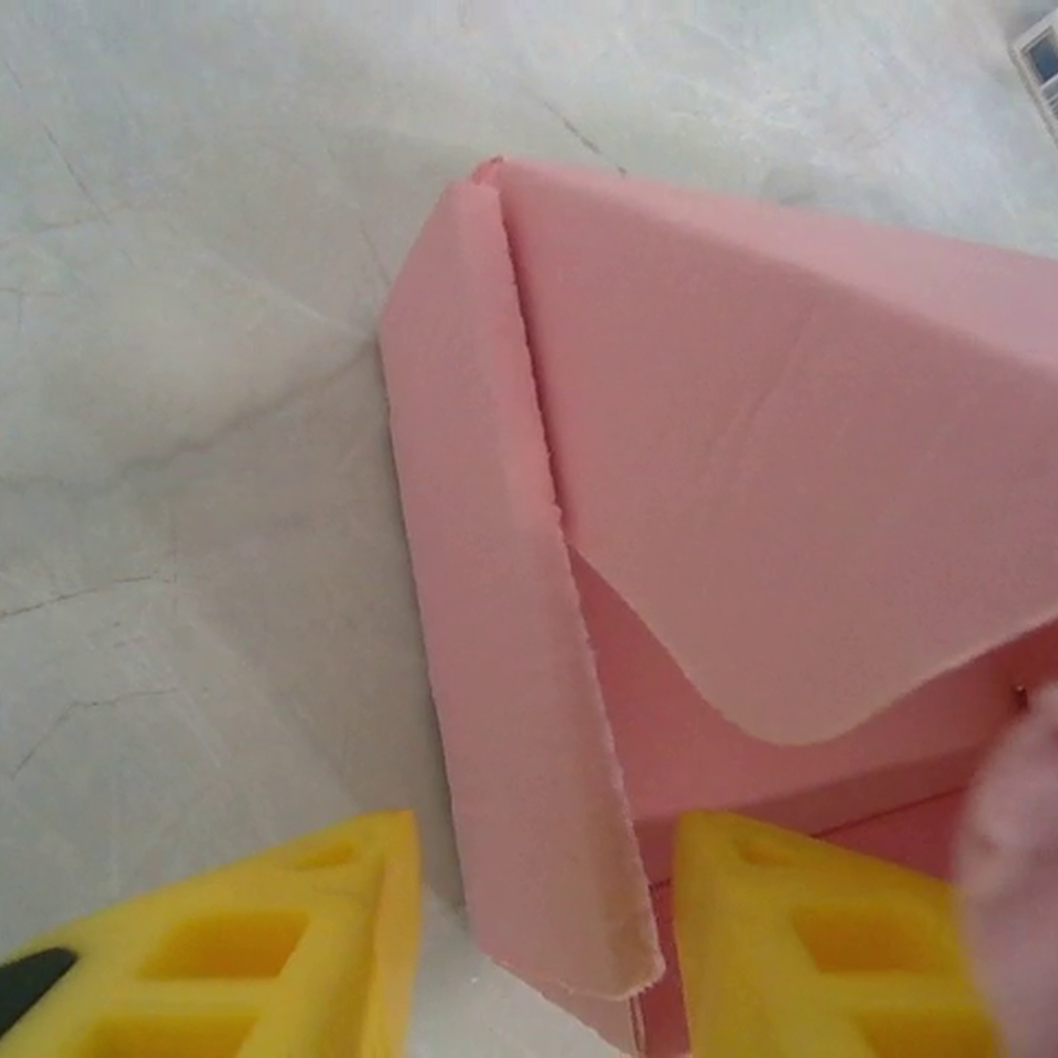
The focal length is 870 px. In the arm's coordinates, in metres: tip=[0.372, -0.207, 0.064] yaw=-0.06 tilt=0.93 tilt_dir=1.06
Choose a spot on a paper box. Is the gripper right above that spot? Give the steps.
Paper box: at (774, 486)
Spot straight below the gripper: (545, 859)
Offset right in the picture ≈ 0.002 m
Offset up in the picture ≈ 0.030 m
Picture right, in the arm's axes = (cos(yaw), sin(yaw)) = (cos(-0.06), sin(-0.06)) = (0.998, -0.060)
Picture up, in the arm's axes = (-sin(yaw), cos(yaw)) = (0.060, 0.998)
Move = offset right × picture right + offset up × picture up = 0.002 × (0.998, -0.060) + 0.030 × (0.060, 0.998) = (0.004, 0.030) m
Target = tip + move = (0.372, -0.207) + (0.004, 0.030) = (0.376, -0.177) m
Length of the move = √(0.004² + 0.030²) = 0.030 m
Lined up (within 0.02 m)? 0.030 ≥ 0.02, so no
